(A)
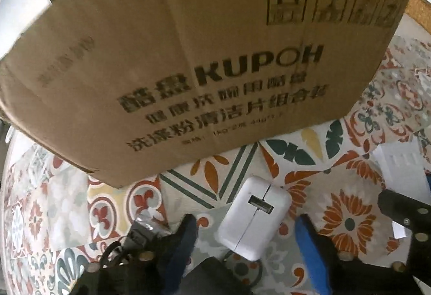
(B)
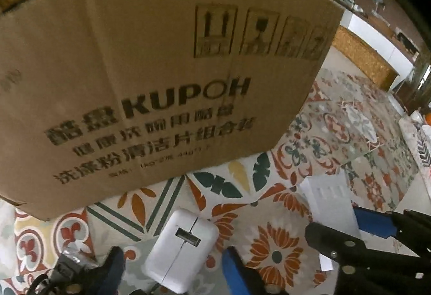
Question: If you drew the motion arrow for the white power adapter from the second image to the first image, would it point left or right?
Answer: right

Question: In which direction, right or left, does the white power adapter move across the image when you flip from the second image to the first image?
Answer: right

